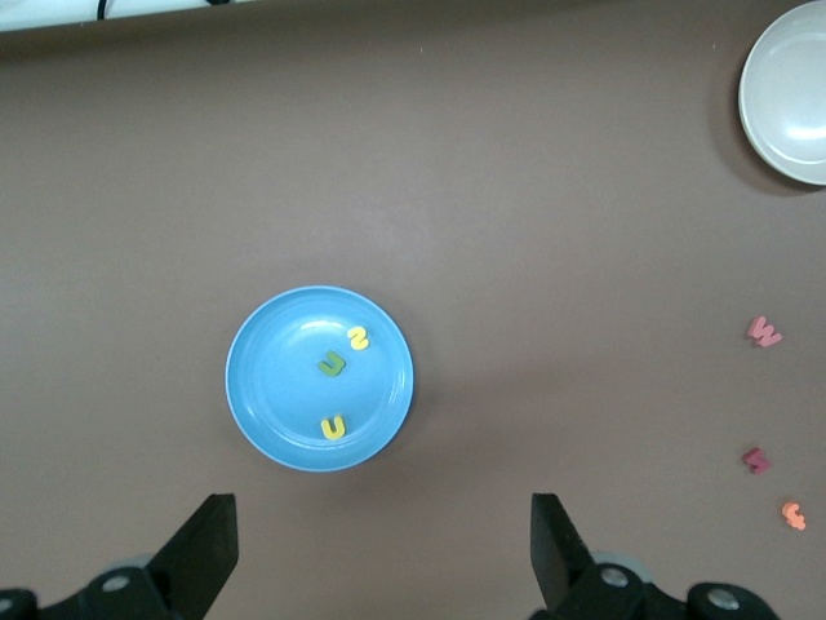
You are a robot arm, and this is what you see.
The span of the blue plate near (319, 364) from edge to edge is 20 cm.
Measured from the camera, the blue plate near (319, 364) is 54 cm away.
